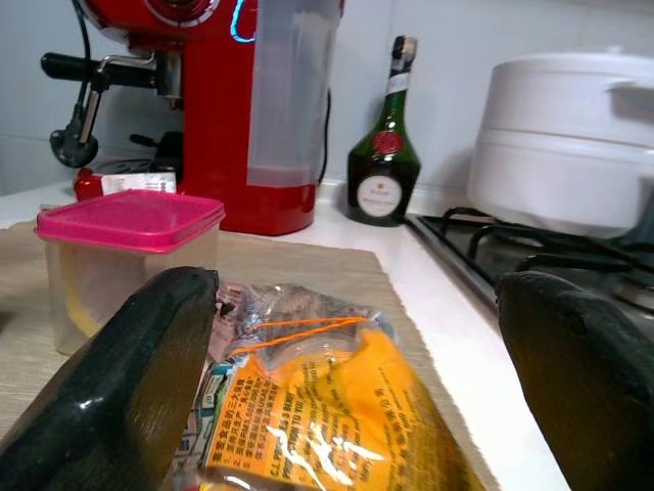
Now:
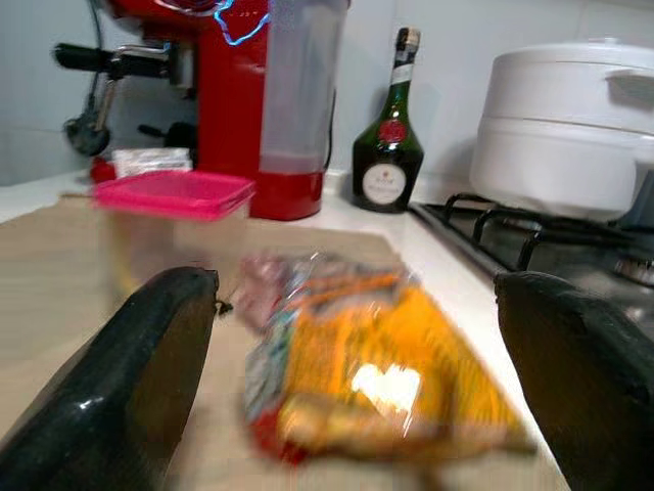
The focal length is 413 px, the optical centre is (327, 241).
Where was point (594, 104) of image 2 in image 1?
[596, 117]
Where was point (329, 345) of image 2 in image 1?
[266, 406]
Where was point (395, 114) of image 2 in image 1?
[391, 124]
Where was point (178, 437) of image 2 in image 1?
on the gripper
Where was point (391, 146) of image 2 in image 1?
[387, 158]
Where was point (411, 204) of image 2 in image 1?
[407, 215]
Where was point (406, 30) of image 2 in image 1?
[402, 38]
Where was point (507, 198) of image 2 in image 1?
[505, 214]
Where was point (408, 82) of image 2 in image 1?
[404, 91]
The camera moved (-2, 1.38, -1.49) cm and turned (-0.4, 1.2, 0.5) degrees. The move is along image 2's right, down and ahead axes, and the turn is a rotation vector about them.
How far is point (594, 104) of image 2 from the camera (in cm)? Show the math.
Match in image 1: (596, 117)
Lens distortion: small
With the camera's turn undone = (596, 117) rotated by (0.4, -1.2, -0.5) degrees = (583, 113)
Parallax in x = 583 - 594 = -11 px
Pixels from centre = 583 - 327 = 256 px
Depth = (focal length * move right - pixels from centre * move ahead) / parallax = (413 * (-2) - 256 * (-1.49)) / (-11) = (-826 - (-381.44)) / (-11) = -444.56 / (-11) = 40.4 cm
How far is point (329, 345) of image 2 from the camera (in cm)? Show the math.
Match in image 1: (266, 406)
Lens distortion: small
With the camera's turn undone = (266, 406) rotated by (0.4, -1.2, -0.5) degrees = (259, 404)
Parallax in x = 259 - 329 = -70 px
Pixels from centre = 259 - 327 = -68 px
Depth = (focal length * move right - pixels from centre * move ahead) / parallax = (413 * (-2) - (-68) * (-1.49)) / (-70) = (-826 - 101.32) / (-70) = -927.32 / (-70) = 13.2 cm
